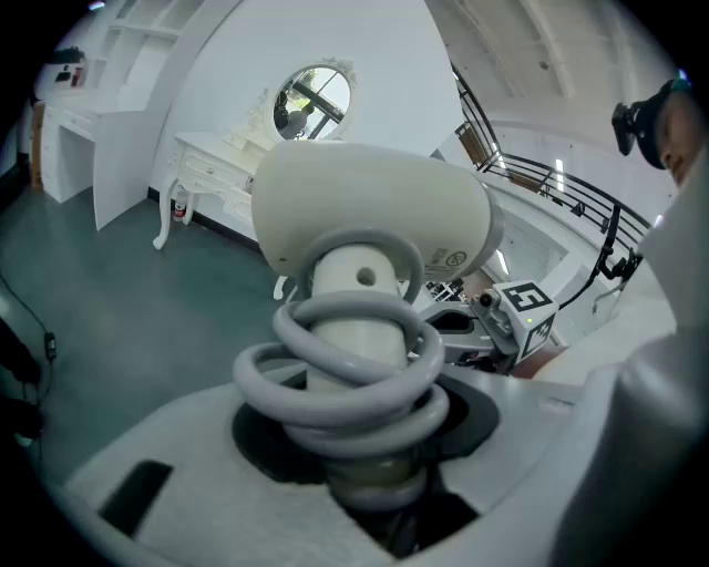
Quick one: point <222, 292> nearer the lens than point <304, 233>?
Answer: no
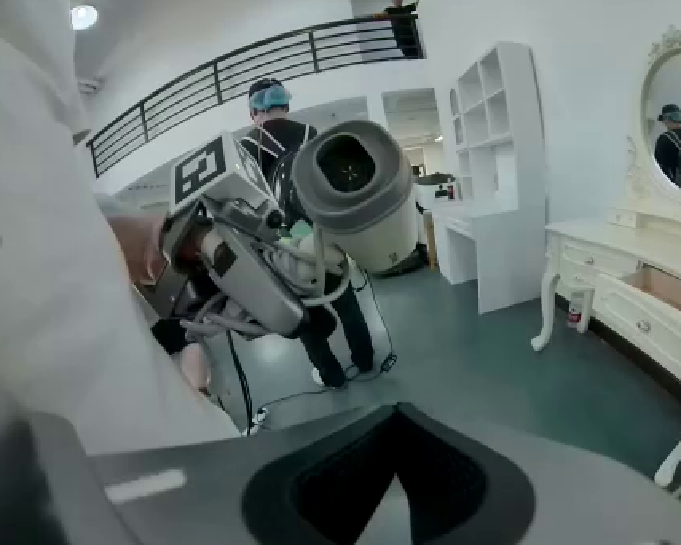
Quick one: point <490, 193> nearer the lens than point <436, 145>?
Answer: yes
